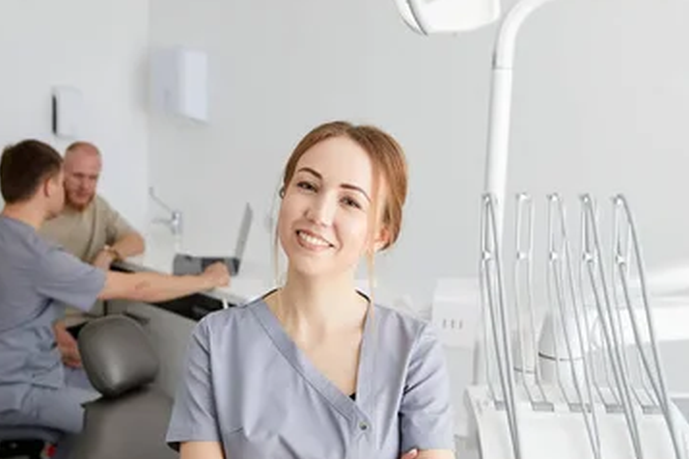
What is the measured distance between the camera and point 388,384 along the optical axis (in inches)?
50.5

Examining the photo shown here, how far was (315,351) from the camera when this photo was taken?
1294 millimetres

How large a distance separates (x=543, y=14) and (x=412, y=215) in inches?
33.0

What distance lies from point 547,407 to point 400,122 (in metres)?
2.07

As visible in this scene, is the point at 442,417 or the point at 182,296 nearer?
the point at 442,417

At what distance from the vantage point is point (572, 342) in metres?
1.40

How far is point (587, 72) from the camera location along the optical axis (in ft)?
8.94

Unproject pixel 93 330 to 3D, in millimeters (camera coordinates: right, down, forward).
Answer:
(-510, 206, 1948)

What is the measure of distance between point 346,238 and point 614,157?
1.64 meters

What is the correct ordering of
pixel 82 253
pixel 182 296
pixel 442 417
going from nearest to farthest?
1. pixel 442 417
2. pixel 182 296
3. pixel 82 253

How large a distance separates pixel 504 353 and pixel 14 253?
184cm

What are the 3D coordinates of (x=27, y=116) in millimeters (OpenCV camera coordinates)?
(-1339, -478, 4053)

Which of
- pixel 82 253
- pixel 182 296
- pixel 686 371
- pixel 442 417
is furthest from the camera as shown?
pixel 82 253

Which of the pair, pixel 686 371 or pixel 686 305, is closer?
pixel 686 305

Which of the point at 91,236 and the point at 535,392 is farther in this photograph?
the point at 91,236

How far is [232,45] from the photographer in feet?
13.0

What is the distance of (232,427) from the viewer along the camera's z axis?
1.27m

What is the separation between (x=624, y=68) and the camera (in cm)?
264

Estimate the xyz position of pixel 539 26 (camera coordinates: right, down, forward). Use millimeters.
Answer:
(569, -594, 2808)

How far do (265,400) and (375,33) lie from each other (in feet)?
7.51

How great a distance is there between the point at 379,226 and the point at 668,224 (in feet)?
4.87

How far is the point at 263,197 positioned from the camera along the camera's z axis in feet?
12.7

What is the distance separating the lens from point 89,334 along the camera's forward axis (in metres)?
1.94
